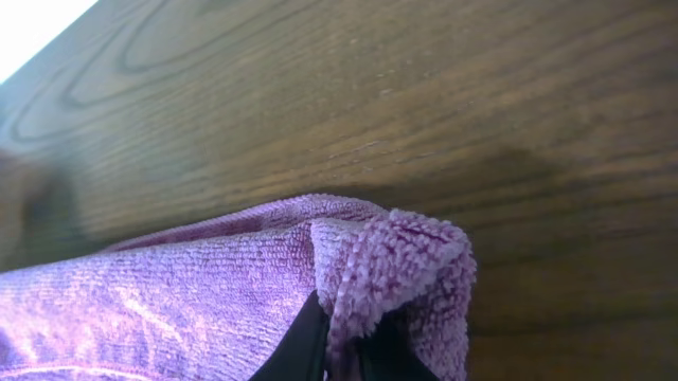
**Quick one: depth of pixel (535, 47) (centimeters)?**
Around 10.5 cm.

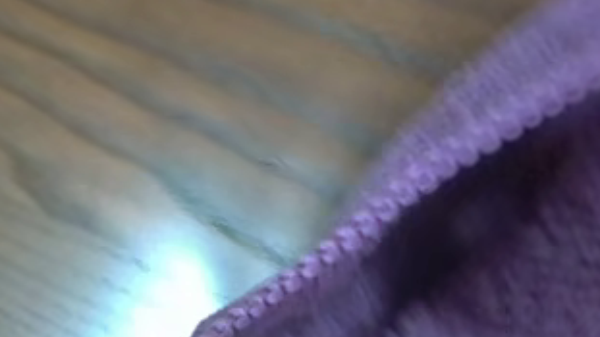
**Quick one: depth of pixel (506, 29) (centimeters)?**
Around 11.9 cm.

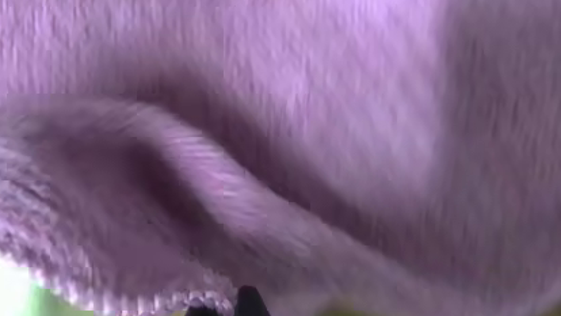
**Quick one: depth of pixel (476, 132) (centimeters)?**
Around 13.4 cm.

